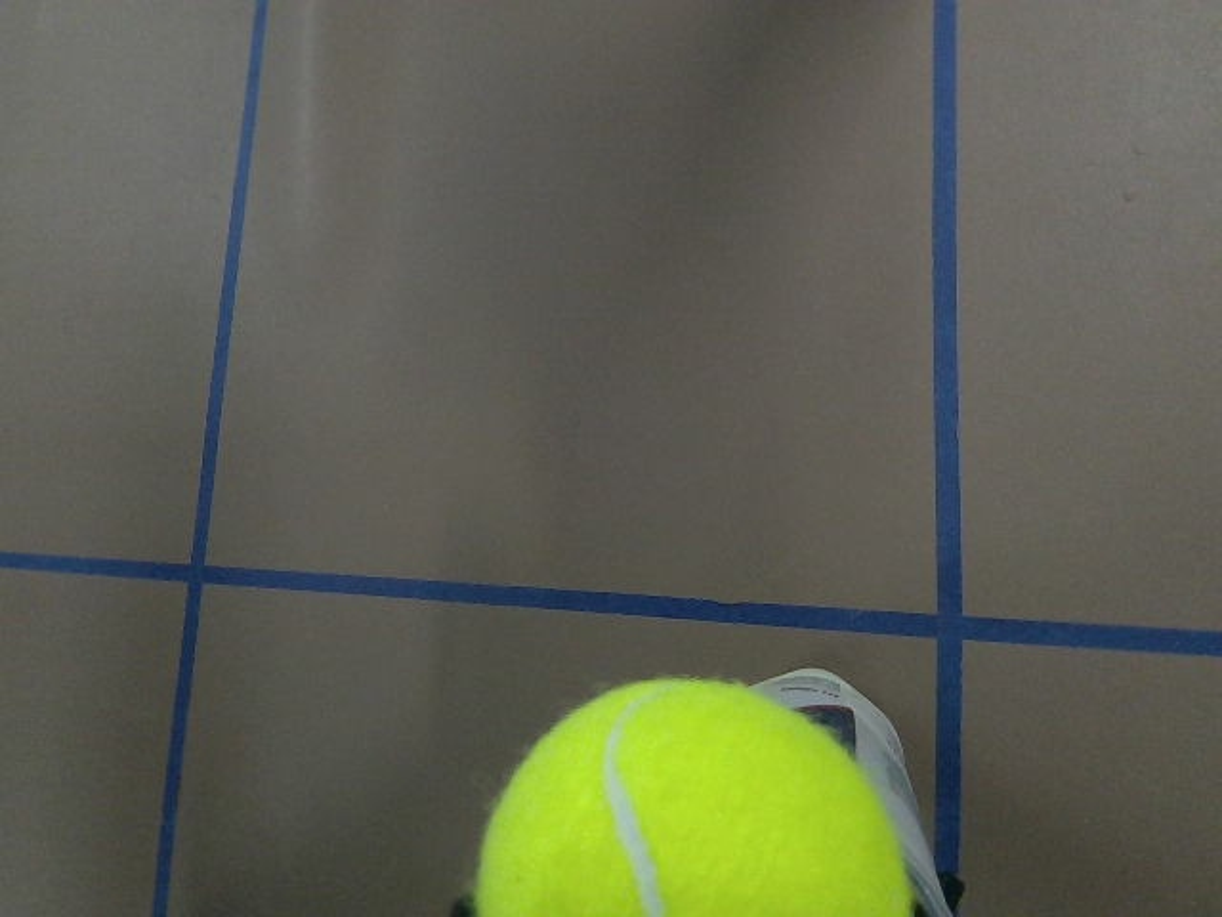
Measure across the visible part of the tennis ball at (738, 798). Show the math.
Actual span ≈ 5.8 cm
Edges: (501, 798), (877, 798)
Span in pixels = 877 - 501 = 376 px
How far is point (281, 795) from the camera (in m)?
0.468
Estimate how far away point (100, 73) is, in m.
0.582
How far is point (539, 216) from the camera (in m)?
0.465
